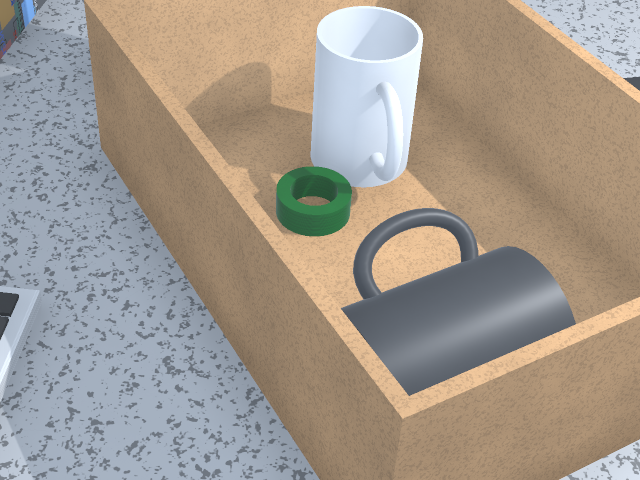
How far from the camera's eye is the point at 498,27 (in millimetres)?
728

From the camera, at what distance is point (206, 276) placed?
636 millimetres

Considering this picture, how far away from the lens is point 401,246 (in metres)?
0.701

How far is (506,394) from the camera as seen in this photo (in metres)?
0.483

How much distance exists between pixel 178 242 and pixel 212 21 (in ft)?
0.554

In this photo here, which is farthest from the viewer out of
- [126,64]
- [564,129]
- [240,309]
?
[564,129]

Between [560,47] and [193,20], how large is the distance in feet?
0.807

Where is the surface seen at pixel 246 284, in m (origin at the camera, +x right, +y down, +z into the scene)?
(-0.040, 0.024, 0.575)

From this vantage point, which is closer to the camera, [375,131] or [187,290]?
[187,290]

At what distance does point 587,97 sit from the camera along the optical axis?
669 millimetres

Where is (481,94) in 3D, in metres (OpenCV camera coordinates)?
(0.117, -0.105, 0.770)

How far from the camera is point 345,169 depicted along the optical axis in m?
0.736

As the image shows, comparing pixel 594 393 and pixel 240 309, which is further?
pixel 240 309

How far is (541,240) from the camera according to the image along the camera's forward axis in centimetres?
71.2

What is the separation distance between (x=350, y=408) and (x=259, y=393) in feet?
0.399

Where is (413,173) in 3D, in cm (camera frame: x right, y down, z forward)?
(6.6, -4.7, 75.8)

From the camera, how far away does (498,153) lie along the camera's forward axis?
2.541 ft

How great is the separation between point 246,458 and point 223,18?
31.9 cm

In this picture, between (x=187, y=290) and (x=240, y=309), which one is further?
(x=187, y=290)

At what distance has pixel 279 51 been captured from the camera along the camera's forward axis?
78.4 cm

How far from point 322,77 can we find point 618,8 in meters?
0.374

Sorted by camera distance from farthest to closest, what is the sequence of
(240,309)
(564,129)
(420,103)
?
(420,103) → (564,129) → (240,309)

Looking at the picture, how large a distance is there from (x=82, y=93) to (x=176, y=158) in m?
0.232
